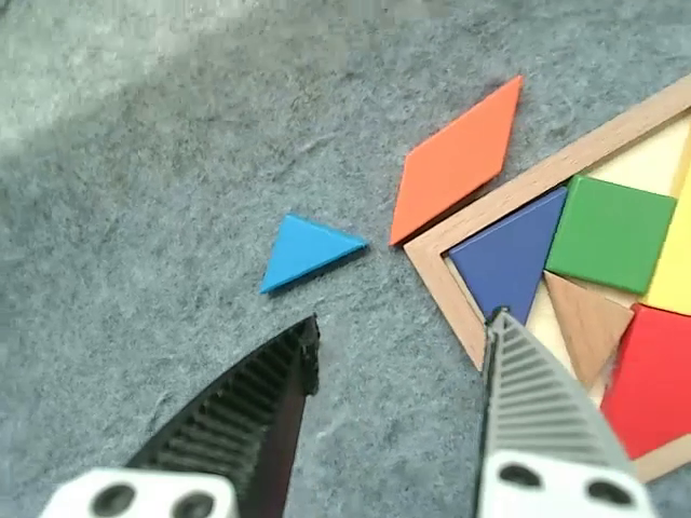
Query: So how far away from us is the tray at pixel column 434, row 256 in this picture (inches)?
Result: 7.3 inches
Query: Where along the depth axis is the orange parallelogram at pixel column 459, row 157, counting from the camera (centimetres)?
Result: 17.9 centimetres
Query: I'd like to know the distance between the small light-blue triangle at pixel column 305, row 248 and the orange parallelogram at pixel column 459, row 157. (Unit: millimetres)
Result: 68 millimetres
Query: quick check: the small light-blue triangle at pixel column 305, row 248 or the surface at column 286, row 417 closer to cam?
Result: The surface at column 286, row 417
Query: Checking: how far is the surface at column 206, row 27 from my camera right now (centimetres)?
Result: 19.9 centimetres
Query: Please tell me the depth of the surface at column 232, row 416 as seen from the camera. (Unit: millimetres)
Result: 93 millimetres
